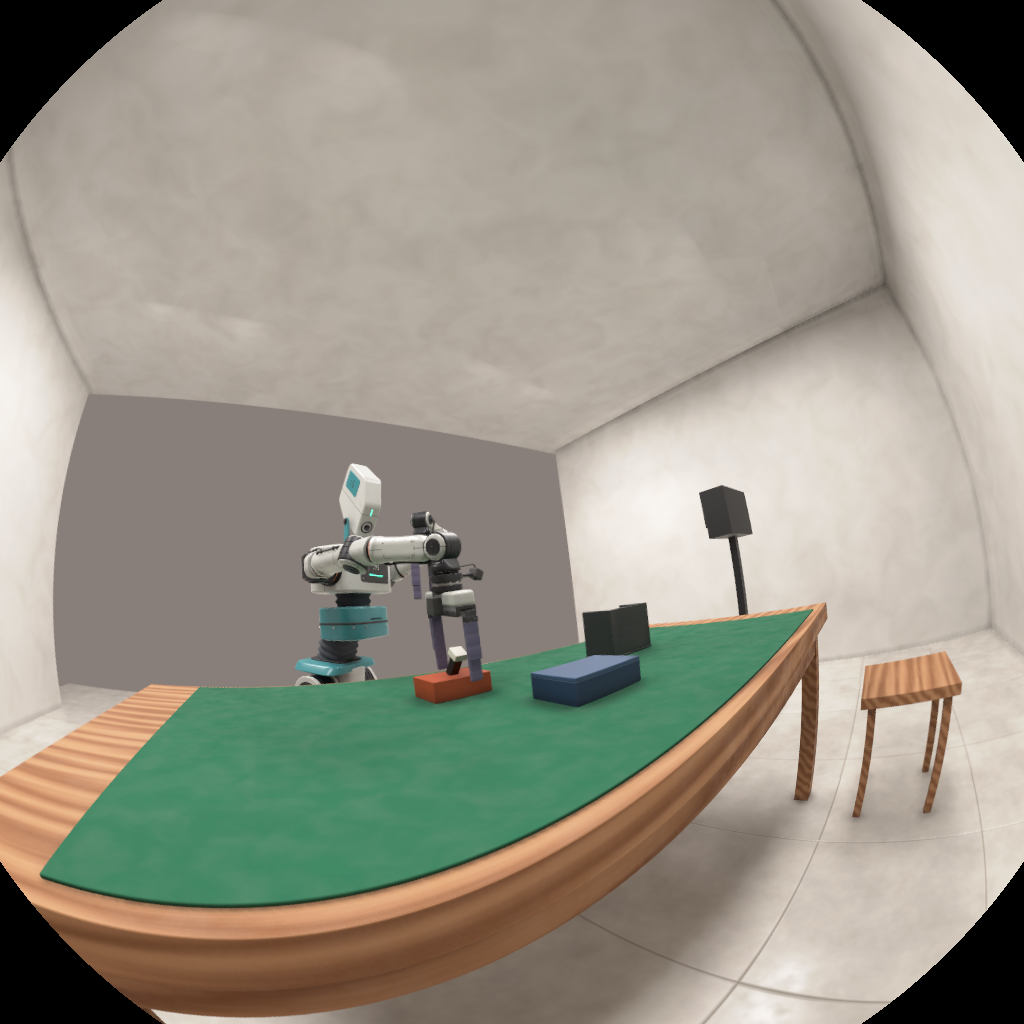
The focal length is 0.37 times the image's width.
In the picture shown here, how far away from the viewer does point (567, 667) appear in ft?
2.167

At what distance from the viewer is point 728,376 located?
3145mm

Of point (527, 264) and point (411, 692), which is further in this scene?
point (527, 264)

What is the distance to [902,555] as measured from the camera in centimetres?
175.6

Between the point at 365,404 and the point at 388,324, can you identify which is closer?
the point at 388,324

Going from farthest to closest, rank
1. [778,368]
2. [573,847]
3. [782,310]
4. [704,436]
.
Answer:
1. [704,436]
2. [778,368]
3. [782,310]
4. [573,847]

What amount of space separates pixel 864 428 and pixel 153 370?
6122mm

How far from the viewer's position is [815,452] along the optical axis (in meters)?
2.448

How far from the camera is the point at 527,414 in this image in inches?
162.56

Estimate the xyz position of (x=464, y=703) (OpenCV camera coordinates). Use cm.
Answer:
(-9.0, 36.4, 64.3)

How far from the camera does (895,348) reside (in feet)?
5.602

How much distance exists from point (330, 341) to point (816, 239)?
376.9 cm

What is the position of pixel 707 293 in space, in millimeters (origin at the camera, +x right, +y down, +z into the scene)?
(1511, -1688, 2270)

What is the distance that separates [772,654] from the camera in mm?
587

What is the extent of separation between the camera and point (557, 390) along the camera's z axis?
3670mm

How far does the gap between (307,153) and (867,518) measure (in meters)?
4.373

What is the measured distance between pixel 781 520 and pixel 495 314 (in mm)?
2946

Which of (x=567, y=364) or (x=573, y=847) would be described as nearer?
(x=573, y=847)

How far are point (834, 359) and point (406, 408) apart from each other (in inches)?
165.57

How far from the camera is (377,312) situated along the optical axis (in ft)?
7.530

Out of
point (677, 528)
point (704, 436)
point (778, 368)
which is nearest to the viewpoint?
point (778, 368)

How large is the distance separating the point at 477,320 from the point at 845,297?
130.43 inches

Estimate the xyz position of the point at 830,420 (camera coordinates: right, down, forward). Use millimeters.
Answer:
(2727, -784, 2315)
